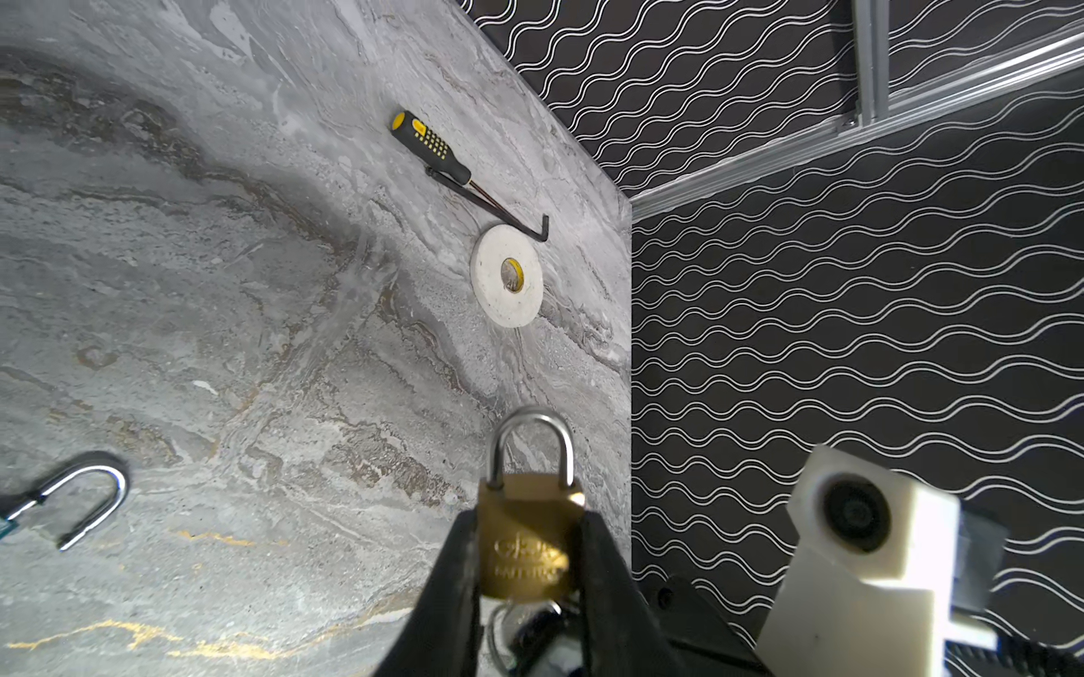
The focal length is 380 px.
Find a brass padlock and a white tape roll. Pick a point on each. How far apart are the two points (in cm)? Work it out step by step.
Brass padlock: at (528, 504), depth ≈ 8.5 cm
White tape roll: at (506, 269), depth ≈ 47.1 cm
Offset in the image plane ≈ 10.0 cm
Depth offset = 47.1 - 8.5 = 38.6 cm
Straight-line distance = √(offset in the image plane² + depth offset²) = √(10.0² + 38.6²) = 39.9 cm
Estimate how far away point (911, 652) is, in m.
0.10
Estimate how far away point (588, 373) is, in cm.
58.4
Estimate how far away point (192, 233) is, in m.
0.25
